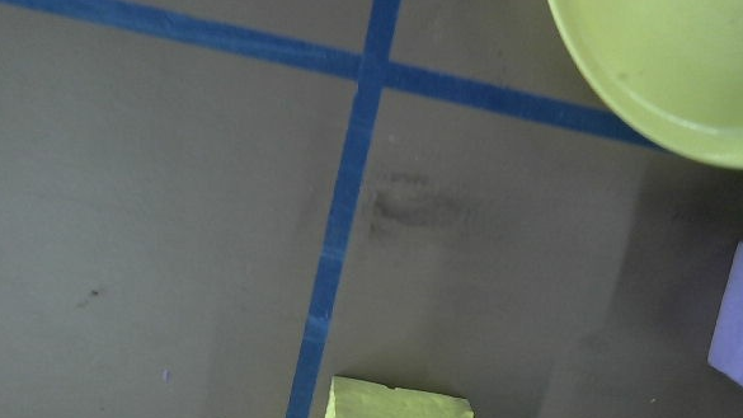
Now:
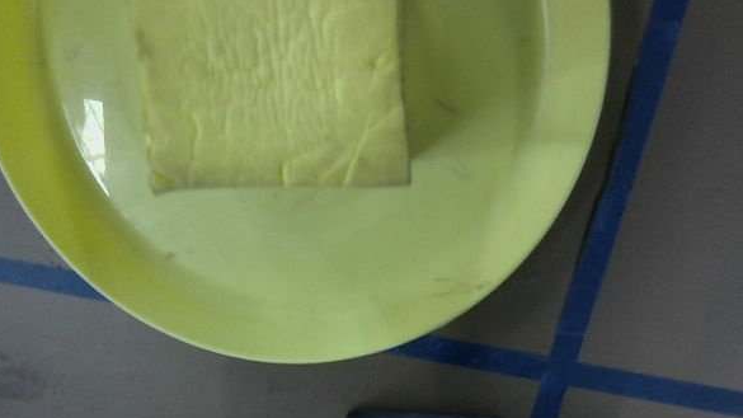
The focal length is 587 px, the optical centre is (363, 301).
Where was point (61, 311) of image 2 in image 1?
[498, 133]
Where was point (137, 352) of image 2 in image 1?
[561, 176]
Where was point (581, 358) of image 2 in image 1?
out of view
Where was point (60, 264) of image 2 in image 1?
[510, 83]
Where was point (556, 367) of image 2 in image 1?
out of view
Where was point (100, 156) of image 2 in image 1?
out of view
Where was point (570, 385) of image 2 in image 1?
out of view
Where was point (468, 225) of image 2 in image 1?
out of view
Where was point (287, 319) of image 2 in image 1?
[741, 132]
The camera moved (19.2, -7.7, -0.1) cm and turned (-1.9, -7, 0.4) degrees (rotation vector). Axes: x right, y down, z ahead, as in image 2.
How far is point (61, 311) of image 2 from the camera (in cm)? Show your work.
Same point in image 1: (498, 133)
Lens distortion: small
Without the rotation = (498, 133) rotated by (1.9, 7, -0.4) degrees = (577, 104)
Shift in x = 577 - 61 = 516 px
Pixels from centre = 577 - 363 = 214 px
Depth = (focal length * move right - pixels from centre * move ahead) / shift = (587 * 19.2 - 214 * (-0.1)) / 516 = (11270.4 - (-21.4)) / 516 = 11291.8 / 516 = 21.9 cm
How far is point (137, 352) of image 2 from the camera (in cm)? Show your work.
Same point in image 1: (561, 176)
Lens distortion: small
Without the rotation = (561, 176) rotated by (1.9, 7, -0.4) degrees = (646, 147)
Shift in x = 646 - 137 = 509 px
Pixels from centre = 646 - 363 = 283 px
Depth = (focal length * move right - pixels from centre * move ahead) / shift = (587 * 19.2 - 283 * (-0.1)) / 509 = (11270.4 - (-28.3)) / 509 = 11298.7 / 509 = 22.2 cm
